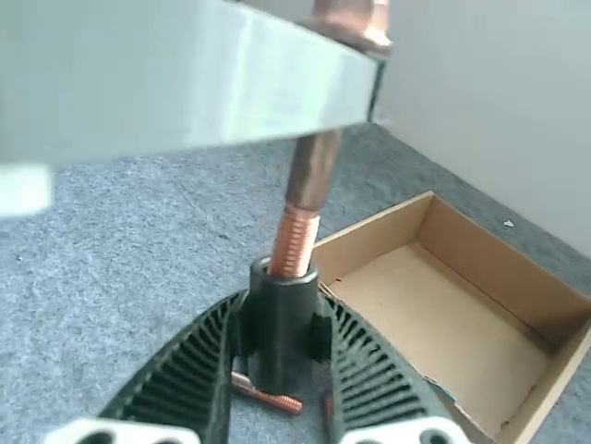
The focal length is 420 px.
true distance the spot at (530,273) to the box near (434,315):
76mm.
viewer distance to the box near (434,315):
313mm.
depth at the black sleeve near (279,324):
108mm.
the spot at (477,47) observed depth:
434mm.
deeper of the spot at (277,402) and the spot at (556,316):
The spot at (556,316).
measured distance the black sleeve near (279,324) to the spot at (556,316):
274mm.
